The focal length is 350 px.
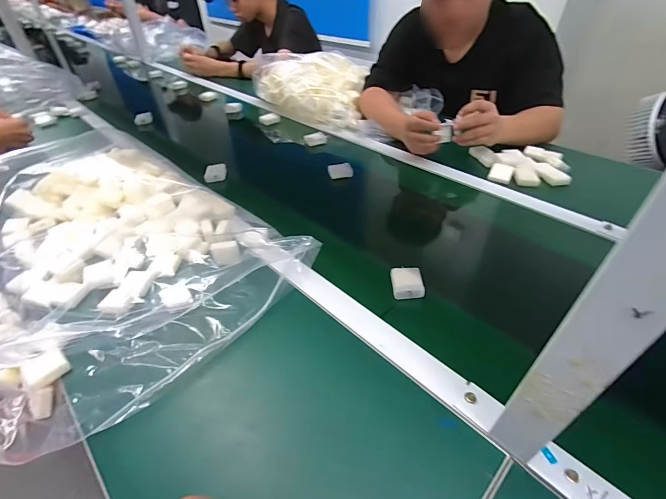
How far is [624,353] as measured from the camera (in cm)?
22.3

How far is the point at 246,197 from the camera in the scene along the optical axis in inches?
79.83

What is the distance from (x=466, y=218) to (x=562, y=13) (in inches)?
36.24

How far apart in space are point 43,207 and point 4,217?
89 millimetres

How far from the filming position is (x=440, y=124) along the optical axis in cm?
78.4

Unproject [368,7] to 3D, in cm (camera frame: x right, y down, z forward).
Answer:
(21.6, -147.9, 215.4)

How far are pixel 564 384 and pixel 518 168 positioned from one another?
610mm

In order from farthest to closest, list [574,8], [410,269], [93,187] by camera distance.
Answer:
[574,8] → [93,187] → [410,269]

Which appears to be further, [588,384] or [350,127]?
[350,127]

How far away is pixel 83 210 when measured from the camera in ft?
2.250

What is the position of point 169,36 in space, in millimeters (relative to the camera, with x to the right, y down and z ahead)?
(-954, -1235, 2029)

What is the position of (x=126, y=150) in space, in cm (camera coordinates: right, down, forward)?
(-47.6, -22.7, 79.7)

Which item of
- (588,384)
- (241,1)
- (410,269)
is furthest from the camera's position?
(241,1)

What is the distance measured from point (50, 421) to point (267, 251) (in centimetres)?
33.9

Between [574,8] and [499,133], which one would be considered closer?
[499,133]

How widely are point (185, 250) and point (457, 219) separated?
161.0cm

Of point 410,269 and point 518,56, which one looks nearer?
point 410,269

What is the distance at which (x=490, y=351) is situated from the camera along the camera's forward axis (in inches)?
18.83

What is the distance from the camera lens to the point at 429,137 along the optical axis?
0.800 m

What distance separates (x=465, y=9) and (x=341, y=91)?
1.296 ft

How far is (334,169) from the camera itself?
2.625 feet

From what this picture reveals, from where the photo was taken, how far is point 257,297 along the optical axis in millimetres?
501

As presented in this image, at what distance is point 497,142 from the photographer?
818mm
